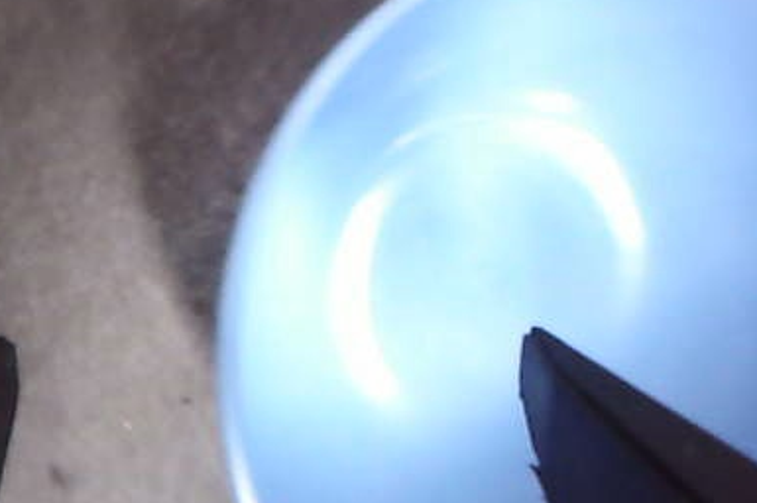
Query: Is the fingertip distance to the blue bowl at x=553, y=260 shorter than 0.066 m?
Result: No.
